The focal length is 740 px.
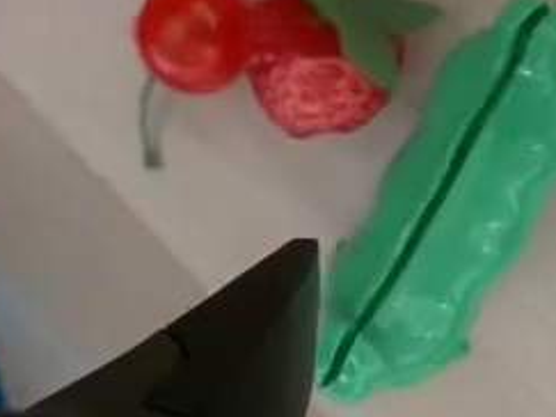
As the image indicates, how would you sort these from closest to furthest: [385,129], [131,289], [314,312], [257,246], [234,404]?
[234,404] < [314,312] < [385,129] < [257,246] < [131,289]

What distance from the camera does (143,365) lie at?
0.070 meters

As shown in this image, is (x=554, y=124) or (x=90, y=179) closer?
(x=554, y=124)

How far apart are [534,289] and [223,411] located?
0.105m

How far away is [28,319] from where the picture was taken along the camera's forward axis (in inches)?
8.56

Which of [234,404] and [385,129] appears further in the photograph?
[385,129]

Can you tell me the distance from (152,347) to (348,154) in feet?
0.306

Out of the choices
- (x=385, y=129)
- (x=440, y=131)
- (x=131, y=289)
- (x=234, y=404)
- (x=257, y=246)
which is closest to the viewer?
(x=234, y=404)

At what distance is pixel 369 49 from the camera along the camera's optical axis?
131mm

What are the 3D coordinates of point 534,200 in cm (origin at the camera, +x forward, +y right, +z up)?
(12.2, 4.4, 0.1)

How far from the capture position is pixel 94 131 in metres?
0.187

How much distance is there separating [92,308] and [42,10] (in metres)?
0.077

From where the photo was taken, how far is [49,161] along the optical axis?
0.643ft

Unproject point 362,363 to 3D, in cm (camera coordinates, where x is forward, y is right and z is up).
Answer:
(14.0, 1.6, -2.9)

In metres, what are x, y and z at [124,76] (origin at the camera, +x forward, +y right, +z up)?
(0.178, -0.035, 0.031)

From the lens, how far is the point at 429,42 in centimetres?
14.3

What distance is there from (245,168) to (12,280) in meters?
0.083

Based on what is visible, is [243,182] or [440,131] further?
[243,182]

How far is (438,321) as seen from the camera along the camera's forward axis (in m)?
0.133

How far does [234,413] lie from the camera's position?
0.220 ft

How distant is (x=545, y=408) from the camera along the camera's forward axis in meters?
0.158
